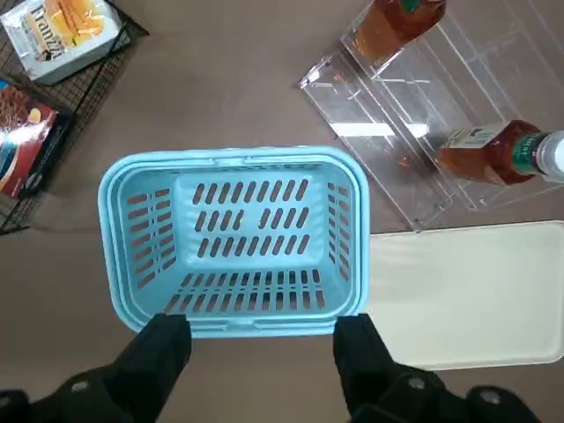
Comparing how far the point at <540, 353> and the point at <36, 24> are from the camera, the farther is the point at <540, 353>.
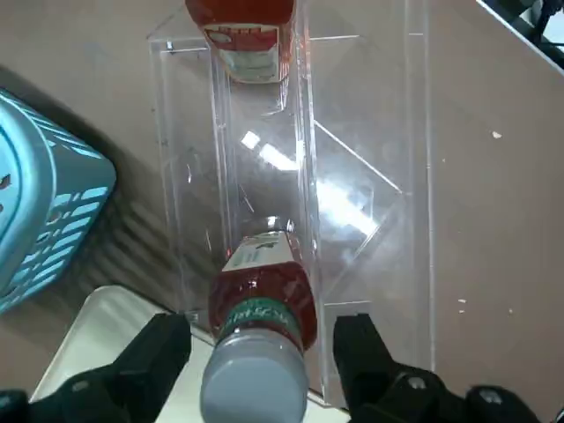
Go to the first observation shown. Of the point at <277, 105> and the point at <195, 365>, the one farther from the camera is the point at <195, 365>.
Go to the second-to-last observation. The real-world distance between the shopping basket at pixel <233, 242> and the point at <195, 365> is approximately 25 cm.
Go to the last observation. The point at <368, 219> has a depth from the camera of 39 cm.
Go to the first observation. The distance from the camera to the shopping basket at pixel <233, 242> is 59 cm.
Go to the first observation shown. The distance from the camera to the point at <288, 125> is 56 cm.
